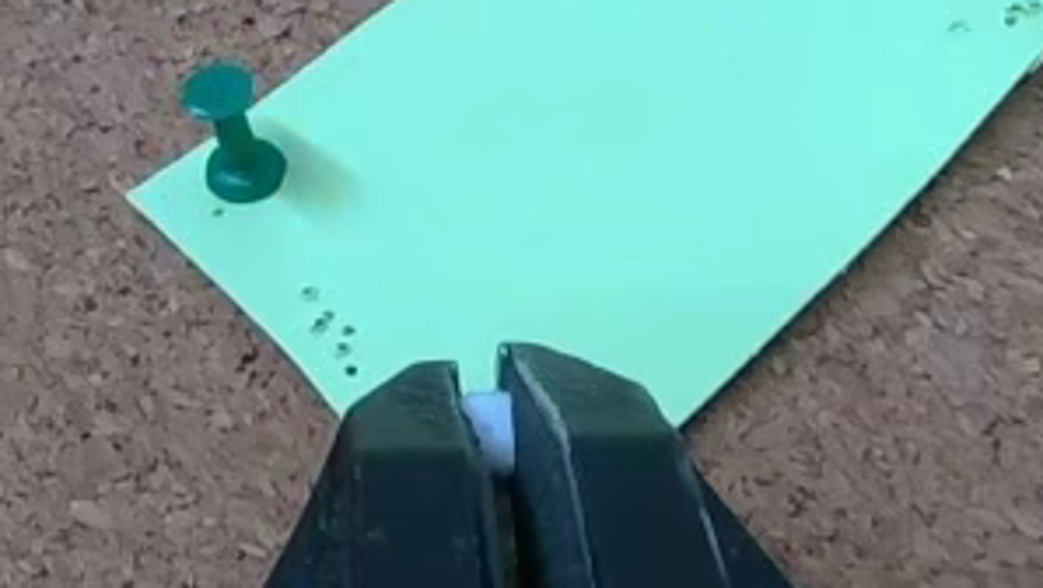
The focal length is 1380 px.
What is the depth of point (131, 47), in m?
0.144
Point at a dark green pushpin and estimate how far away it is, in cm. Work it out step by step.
Location: (232, 134)
Edges: (210, 64), (255, 200)
Size in the image = sqrt((255 - 210)**2 + (200 - 64)**2) = 143 px
True size ~ 1.4 cm
Depth = focal length * true size / size in the image = 1380 * 1.4 / 143 = 13.5 cm
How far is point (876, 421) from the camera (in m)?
0.109
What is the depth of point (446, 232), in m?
0.125
